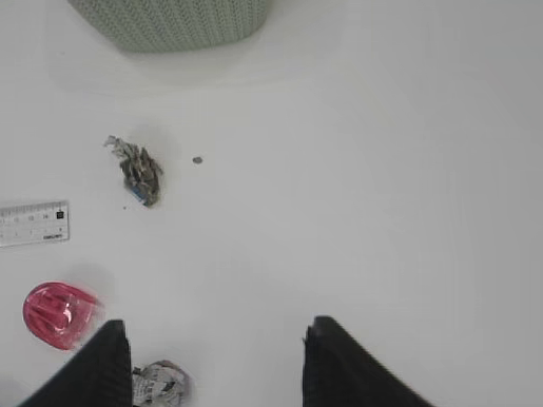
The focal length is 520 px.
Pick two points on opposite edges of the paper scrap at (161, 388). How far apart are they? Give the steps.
True span ≈ 2.8 cm
Endpoints: (160, 361), (162, 406)
Span in the image = √((162 - 160)² + (406 - 361)²) = 45 px
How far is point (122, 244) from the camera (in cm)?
34.9
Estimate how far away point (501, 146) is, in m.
0.325
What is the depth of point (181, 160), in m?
0.359
